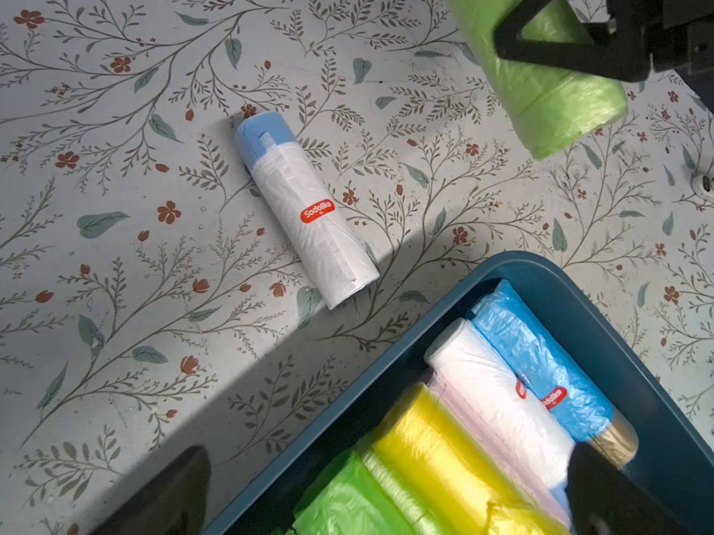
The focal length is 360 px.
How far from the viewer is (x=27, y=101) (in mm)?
292

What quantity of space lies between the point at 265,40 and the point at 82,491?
353mm

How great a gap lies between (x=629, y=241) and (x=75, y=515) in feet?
1.633

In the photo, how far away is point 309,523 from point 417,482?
5.9 cm

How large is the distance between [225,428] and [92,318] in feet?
0.376

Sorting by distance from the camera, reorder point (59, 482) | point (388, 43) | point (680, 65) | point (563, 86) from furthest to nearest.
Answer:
point (388, 43) > point (59, 482) > point (563, 86) > point (680, 65)

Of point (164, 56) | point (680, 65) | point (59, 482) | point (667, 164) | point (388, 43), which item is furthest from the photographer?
point (667, 164)

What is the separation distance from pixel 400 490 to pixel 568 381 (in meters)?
0.147

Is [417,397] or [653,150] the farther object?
[653,150]

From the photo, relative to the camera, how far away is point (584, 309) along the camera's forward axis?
24.8 cm

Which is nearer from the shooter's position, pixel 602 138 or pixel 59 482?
pixel 59 482

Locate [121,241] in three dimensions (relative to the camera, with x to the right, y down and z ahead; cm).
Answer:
(-17.0, -1.9, 27.8)

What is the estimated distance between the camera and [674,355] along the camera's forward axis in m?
0.331

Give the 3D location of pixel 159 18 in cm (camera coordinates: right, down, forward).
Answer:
(-17.2, -20.7, 32.8)

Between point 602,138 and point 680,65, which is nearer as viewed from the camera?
point 680,65

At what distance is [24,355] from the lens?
0.252 m

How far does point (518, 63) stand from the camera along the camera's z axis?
0.190 metres

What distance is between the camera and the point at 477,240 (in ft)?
1.071

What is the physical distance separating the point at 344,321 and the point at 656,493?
0.909 feet

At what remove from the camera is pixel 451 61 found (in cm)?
37.6

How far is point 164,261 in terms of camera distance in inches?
10.98

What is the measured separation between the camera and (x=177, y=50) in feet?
1.059

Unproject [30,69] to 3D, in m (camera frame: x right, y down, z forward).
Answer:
(-0.252, -0.145, 0.299)
